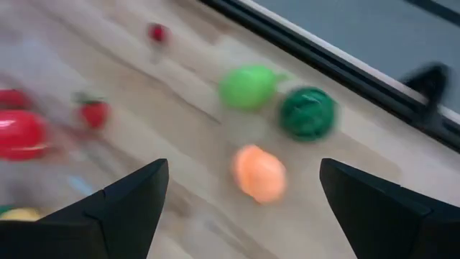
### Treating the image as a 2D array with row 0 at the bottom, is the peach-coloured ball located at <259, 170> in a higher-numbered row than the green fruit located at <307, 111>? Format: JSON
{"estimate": "no"}

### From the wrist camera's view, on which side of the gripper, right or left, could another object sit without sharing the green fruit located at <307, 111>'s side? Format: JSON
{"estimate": "left"}

